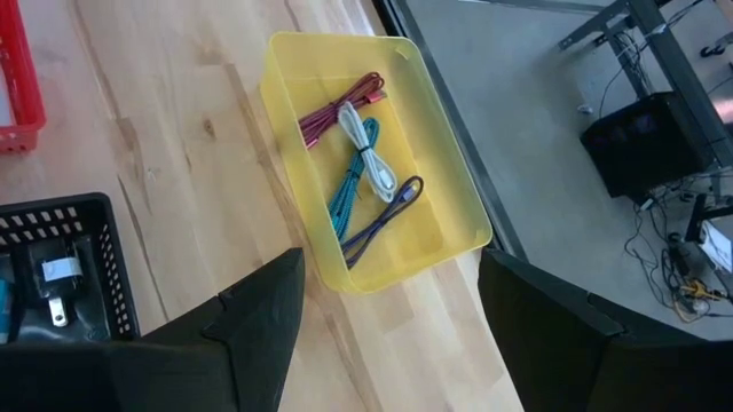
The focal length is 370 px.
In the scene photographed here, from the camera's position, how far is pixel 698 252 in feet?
8.12

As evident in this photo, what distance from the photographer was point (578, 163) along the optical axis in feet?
7.60

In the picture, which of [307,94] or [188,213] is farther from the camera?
[307,94]

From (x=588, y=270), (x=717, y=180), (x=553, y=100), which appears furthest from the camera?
(x=717, y=180)

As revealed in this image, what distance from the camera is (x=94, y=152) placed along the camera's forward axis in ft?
0.98

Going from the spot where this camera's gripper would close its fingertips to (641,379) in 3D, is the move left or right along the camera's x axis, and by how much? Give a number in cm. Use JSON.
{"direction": "right", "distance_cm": 2.9}

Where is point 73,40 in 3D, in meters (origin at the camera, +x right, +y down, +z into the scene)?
(-0.250, -0.142, 0.317)

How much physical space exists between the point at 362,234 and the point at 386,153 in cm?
11.3

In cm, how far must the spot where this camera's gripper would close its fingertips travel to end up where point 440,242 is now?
35.7

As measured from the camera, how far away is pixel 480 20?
7.602ft

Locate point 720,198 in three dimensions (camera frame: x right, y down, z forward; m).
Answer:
(2.516, -0.050, 2.598)

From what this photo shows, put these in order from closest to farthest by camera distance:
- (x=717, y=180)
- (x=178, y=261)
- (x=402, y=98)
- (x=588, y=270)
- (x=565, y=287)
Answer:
(x=565, y=287) → (x=178, y=261) → (x=402, y=98) → (x=588, y=270) → (x=717, y=180)

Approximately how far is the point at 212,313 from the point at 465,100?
2064 mm

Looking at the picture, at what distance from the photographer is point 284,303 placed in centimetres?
8.4

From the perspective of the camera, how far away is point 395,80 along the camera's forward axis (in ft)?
1.56

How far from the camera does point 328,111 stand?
41.2 centimetres

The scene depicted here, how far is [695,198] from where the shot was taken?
105.91 inches

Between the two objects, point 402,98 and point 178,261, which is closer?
point 178,261

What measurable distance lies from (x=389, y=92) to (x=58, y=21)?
337mm

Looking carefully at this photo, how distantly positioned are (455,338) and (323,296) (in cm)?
16.7

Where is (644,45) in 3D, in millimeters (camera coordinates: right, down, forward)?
(1929, -1106, 2534)

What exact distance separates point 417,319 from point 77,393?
393mm

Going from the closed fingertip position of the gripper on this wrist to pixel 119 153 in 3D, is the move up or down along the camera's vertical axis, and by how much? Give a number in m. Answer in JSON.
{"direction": "up", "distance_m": 0.062}

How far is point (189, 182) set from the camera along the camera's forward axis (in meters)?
0.33

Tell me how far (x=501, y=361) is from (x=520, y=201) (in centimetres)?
162.5

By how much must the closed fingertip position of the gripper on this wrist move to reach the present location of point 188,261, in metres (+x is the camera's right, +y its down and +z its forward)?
(-0.157, 0.028, 0.200)

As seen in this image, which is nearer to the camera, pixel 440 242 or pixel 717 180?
pixel 440 242
